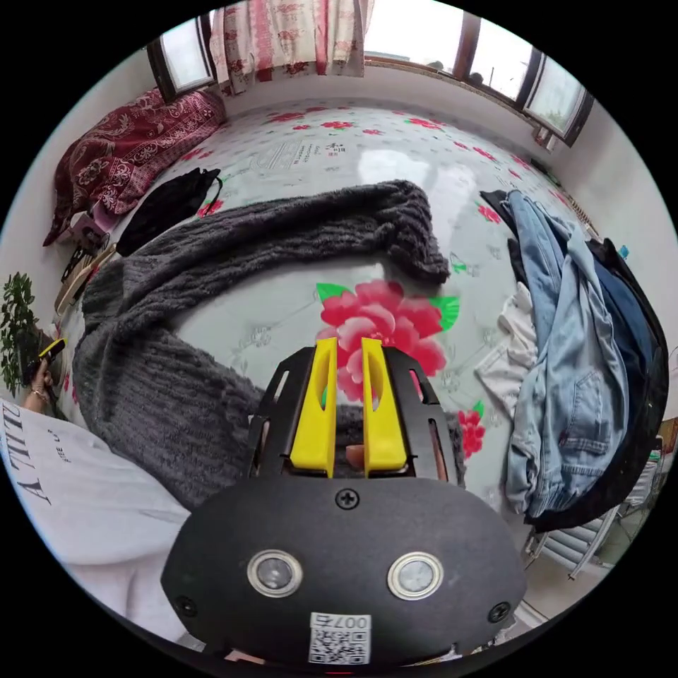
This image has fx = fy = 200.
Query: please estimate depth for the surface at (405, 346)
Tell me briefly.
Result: Maybe 29.5 centimetres.
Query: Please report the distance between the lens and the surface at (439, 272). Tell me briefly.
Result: It's roughly 29.4 centimetres from the lens.
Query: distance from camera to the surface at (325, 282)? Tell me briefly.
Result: Looks like 32.7 centimetres.
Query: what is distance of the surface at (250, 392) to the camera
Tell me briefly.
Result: Close to 24.5 centimetres.
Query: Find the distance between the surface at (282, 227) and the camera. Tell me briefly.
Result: Roughly 34.0 centimetres from the viewpoint.
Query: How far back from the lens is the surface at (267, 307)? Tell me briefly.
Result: Around 31.9 centimetres.
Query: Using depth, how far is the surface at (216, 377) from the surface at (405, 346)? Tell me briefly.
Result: I'd say 28.8 centimetres.
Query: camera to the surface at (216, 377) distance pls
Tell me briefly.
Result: It's about 25.5 centimetres away.
